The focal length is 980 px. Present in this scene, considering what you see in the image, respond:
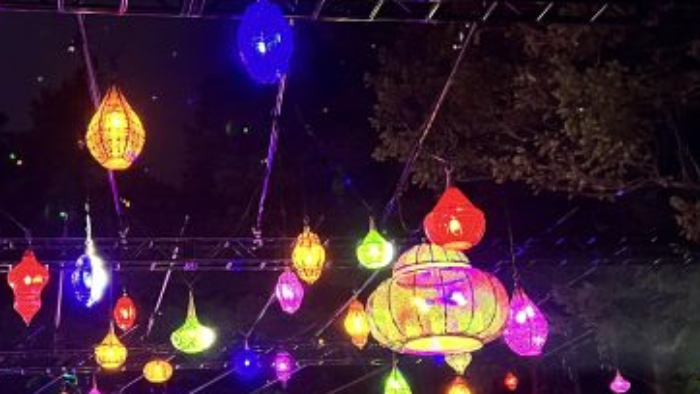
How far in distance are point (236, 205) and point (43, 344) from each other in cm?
558

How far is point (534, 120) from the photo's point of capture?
9944 millimetres

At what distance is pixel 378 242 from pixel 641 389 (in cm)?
1405

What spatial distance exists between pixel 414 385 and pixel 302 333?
442 cm

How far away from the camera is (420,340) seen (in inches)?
251

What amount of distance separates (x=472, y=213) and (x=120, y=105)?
3115 millimetres

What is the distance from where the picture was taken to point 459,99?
10.1 metres

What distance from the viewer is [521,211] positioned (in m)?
14.0

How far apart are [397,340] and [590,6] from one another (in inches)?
138

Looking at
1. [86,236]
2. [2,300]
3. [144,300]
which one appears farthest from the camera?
[2,300]

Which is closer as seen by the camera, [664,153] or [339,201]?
[664,153]

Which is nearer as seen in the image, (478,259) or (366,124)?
(478,259)

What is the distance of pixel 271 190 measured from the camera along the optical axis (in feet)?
62.8

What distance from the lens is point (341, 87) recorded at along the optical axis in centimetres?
1750

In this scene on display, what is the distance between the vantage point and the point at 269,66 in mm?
5705

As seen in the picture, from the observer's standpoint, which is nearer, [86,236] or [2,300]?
[86,236]

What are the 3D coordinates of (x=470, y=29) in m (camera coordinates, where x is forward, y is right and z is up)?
(8.31, 0.98, 1.38)

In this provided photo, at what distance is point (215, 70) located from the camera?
21.8 meters

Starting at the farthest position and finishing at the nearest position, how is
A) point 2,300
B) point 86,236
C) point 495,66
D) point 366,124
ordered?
point 2,300 → point 366,124 → point 86,236 → point 495,66

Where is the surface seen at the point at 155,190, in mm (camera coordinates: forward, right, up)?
(24190, -4871, 175)

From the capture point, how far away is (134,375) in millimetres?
19695

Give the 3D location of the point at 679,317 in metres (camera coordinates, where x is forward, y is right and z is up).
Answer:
(12.63, 4.02, -1.50)

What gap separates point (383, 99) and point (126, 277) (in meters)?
10.8
